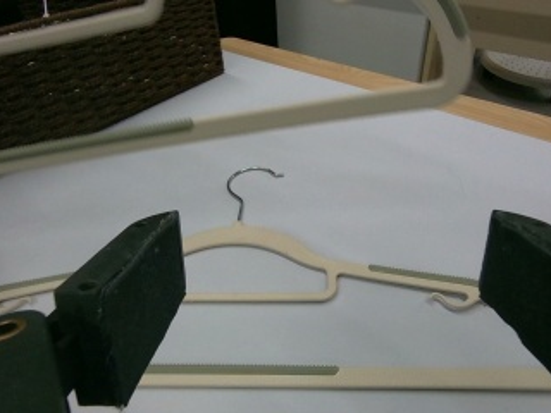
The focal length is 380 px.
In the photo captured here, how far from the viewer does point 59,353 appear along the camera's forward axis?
6.4cm

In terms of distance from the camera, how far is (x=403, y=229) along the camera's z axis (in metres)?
0.286

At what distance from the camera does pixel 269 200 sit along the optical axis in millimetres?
328

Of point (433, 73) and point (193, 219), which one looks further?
point (433, 73)

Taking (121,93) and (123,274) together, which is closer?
(123,274)

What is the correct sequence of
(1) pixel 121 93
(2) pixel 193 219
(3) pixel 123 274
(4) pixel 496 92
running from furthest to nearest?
(4) pixel 496 92 → (1) pixel 121 93 → (2) pixel 193 219 → (3) pixel 123 274

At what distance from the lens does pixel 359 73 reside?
0.551 meters

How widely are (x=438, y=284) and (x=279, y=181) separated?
0.165 meters

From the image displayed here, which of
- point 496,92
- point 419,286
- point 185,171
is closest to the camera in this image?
point 419,286

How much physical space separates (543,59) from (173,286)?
4.852 ft

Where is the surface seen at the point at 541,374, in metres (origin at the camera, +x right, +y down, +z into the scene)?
(0.144, 0.091, 0.192)

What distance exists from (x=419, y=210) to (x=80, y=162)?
340 mm

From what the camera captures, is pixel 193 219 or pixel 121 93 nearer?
pixel 193 219

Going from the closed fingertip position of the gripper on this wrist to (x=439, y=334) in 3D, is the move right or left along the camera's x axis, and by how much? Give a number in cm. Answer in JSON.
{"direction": "right", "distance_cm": 8.3}

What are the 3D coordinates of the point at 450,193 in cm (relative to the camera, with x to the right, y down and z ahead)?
(15.0, -1.1, 31.1)

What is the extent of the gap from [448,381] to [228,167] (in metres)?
0.260

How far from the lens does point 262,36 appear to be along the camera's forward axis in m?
1.536

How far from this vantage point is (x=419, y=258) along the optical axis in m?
0.263

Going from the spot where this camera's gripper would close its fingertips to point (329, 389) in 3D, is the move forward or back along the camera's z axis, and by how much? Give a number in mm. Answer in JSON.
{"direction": "forward", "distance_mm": 91}

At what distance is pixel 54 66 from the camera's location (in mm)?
388

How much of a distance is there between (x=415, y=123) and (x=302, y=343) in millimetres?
283

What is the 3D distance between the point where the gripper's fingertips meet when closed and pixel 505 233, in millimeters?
47

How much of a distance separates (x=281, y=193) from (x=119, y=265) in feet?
0.859

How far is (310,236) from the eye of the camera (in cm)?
29.1

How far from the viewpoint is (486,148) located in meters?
0.353

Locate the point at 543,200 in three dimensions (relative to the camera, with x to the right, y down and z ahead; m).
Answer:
(0.221, -0.005, 0.294)

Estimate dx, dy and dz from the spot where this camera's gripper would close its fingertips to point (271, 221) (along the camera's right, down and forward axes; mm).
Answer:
(-19, 6, 197)
